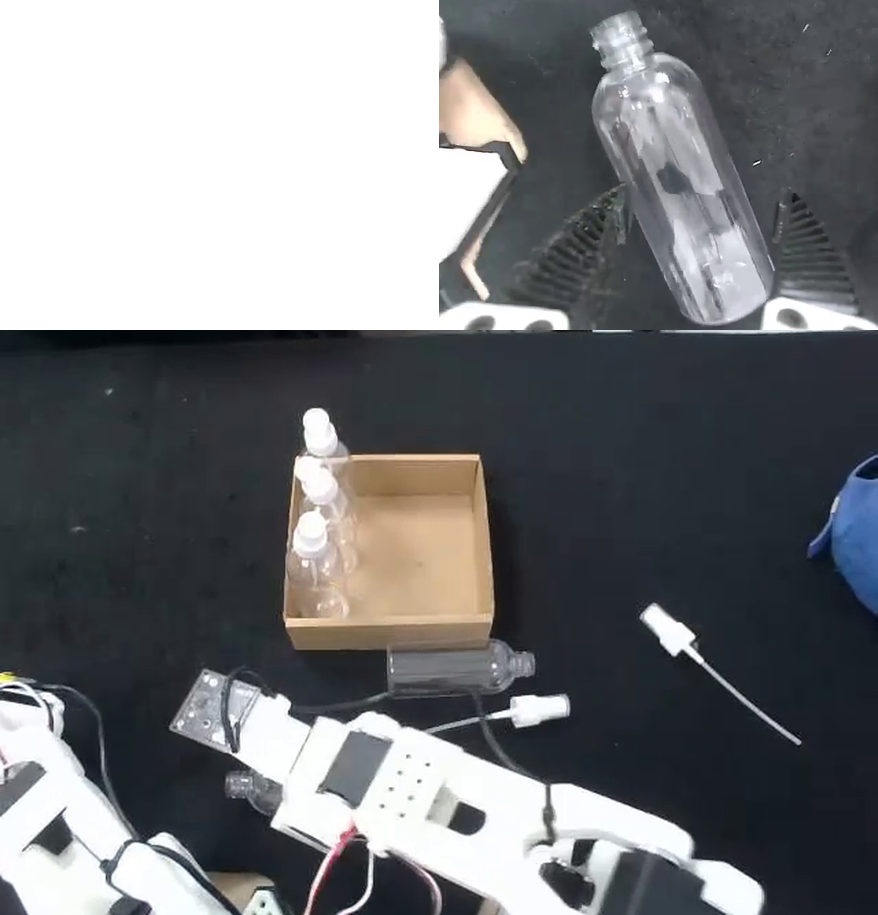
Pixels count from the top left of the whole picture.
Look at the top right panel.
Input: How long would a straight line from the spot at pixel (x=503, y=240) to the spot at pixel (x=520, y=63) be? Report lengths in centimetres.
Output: 8.0 cm
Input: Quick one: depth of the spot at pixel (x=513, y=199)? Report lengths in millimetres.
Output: It's about 163 mm away.
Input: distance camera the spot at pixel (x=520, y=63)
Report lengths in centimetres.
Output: Close to 14.9 cm.
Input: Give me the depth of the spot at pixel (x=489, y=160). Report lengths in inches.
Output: About 6.0 in from the camera.
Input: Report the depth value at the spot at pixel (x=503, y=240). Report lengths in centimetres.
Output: Roughly 16.7 cm from the viewpoint.
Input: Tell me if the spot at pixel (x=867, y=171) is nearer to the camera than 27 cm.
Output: yes
